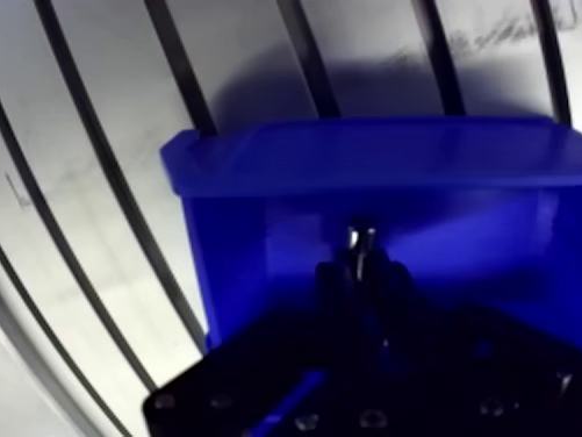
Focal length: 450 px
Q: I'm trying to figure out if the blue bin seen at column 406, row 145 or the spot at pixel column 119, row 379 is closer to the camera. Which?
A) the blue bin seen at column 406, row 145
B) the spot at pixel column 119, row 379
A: A) the blue bin seen at column 406, row 145
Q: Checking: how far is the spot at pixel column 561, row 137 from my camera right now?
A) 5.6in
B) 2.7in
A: A) 5.6in
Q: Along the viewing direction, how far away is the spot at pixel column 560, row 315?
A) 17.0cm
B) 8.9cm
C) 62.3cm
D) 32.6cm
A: A) 17.0cm
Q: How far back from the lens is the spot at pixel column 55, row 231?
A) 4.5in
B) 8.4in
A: B) 8.4in
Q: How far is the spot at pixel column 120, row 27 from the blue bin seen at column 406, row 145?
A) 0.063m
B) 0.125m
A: B) 0.125m
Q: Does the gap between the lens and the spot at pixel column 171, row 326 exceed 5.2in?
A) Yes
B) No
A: A) Yes
